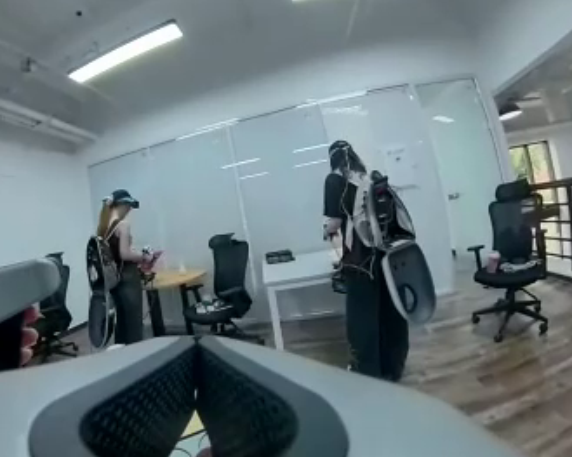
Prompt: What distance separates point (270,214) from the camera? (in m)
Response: Roughly 2.79 m from the viewpoint.

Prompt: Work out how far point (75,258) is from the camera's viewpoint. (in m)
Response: That's 2.58 m.

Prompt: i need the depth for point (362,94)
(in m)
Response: Estimated at 2.70 m.

